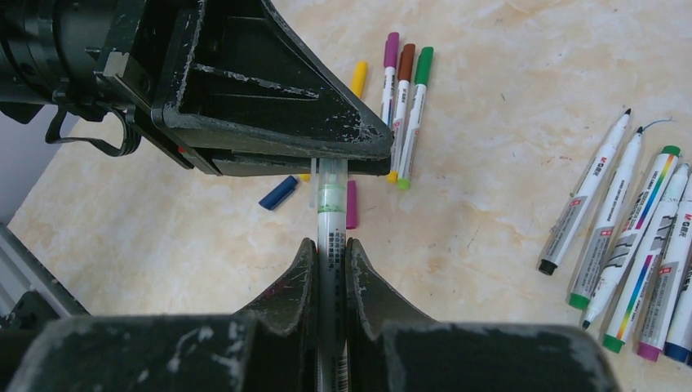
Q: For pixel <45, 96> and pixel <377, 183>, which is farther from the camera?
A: pixel <377, 183>
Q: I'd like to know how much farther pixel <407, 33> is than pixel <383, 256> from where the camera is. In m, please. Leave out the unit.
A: 0.071
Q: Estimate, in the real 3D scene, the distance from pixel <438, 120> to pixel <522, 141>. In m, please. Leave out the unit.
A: 0.071
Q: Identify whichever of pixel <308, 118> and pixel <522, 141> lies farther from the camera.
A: pixel <522, 141>
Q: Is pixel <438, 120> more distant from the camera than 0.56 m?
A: nope
